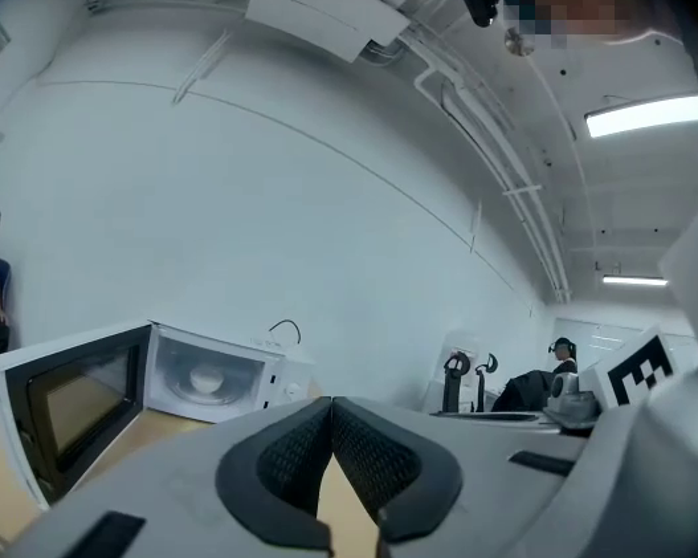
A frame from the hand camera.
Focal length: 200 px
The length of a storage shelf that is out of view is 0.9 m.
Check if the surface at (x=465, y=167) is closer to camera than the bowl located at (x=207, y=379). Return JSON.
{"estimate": false}
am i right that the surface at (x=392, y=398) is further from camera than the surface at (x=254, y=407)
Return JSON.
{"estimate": true}
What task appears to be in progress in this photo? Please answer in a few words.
Using a microwave
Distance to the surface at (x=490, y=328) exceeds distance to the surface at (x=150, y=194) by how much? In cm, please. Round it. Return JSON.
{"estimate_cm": 136}
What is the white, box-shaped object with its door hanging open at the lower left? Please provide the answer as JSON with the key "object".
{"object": "microwave oven"}
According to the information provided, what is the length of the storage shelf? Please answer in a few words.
0.9 m
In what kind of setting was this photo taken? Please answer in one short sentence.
It was taken in an indoor room with white walls and exposed pipes near the ceiling.
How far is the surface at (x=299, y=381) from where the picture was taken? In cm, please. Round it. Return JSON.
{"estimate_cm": 44}
